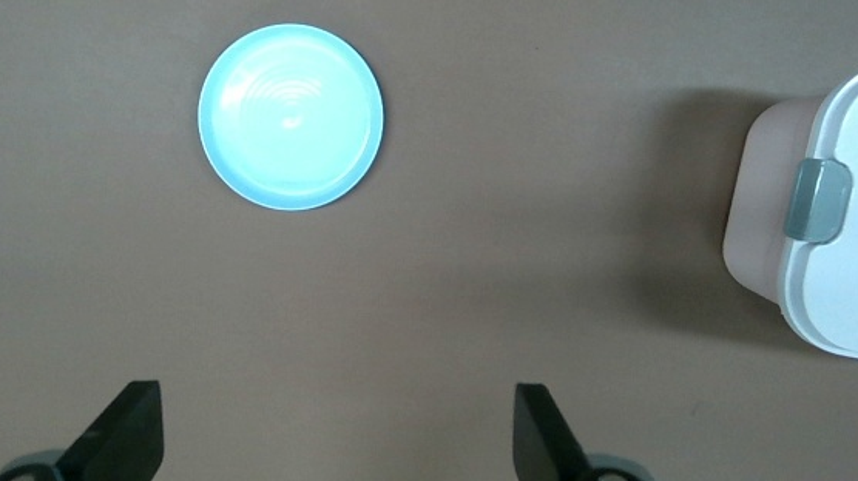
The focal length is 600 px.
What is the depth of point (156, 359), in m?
0.643
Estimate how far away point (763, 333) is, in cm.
63.0
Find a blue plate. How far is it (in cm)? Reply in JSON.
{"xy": [289, 104], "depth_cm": 60.7}
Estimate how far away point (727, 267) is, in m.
0.623
